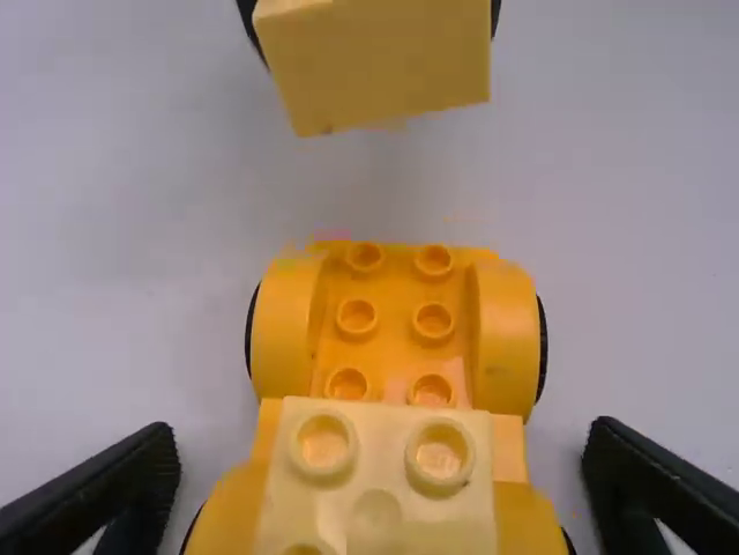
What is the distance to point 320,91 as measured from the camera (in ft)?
0.258

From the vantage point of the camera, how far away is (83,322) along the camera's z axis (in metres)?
0.126

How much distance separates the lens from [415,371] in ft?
0.300

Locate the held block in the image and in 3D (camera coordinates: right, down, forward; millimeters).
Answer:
[375,57], at (-1, -37, 73)

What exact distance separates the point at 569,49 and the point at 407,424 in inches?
8.08

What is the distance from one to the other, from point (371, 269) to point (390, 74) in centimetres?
4.3

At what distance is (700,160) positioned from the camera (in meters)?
0.159

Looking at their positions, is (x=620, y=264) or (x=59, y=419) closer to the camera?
(x=59, y=419)

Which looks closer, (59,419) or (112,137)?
(59,419)

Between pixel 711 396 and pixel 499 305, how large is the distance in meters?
0.066

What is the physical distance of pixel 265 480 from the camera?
0.230 feet

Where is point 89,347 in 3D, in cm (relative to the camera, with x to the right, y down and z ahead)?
(-7.9, 1.8, 12.1)

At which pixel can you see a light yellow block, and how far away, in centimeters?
[375,468], 6.5 centimeters

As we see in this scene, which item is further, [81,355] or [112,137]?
[112,137]

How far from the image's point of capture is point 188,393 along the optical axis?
113 millimetres

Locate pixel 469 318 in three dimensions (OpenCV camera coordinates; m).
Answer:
(0.019, 0.008, 0.095)

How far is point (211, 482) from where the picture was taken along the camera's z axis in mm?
100

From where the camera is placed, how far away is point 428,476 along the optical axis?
0.203 ft

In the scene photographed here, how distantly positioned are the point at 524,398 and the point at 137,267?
117 millimetres
